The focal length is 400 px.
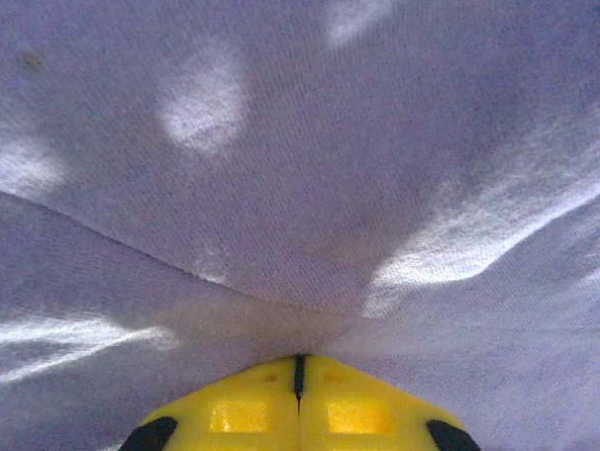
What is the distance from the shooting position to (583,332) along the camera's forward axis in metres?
0.12

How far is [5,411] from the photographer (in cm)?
7.6

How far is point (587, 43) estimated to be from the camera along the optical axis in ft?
0.24

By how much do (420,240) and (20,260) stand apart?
2.90 inches

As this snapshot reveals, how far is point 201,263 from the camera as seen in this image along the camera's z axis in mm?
73

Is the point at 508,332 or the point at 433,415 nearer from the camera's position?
the point at 433,415

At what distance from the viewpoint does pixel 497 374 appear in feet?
0.39

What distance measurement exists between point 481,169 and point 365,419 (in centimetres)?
5.4

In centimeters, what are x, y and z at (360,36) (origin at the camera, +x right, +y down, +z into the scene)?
(0.9, -3.0, 6.2)

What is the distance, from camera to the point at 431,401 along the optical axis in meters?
0.12

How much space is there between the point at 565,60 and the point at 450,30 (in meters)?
0.03

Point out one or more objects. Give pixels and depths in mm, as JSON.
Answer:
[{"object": "knit lavender shirt", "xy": [305, 168], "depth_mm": 70}]

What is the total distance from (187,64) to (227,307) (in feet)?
0.15

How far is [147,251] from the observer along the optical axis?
0.07 meters

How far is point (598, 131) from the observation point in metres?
0.08

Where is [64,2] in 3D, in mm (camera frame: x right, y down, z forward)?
(-30, -28, 50)

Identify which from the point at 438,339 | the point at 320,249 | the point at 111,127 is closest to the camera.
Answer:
the point at 111,127

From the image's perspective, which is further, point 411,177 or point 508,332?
point 508,332
